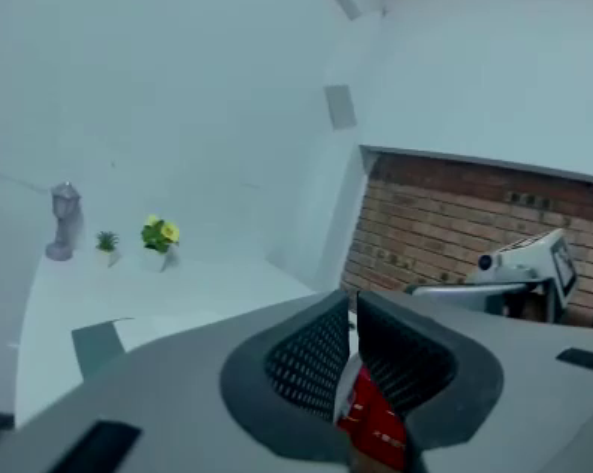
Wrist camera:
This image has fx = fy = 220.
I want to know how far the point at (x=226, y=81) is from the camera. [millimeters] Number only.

630

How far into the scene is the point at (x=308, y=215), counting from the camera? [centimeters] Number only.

109.6

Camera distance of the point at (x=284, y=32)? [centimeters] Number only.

65.8

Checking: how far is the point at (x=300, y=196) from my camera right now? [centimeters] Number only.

104.6

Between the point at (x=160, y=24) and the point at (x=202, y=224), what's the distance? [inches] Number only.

24.8

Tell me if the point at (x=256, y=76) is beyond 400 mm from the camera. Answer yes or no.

Yes

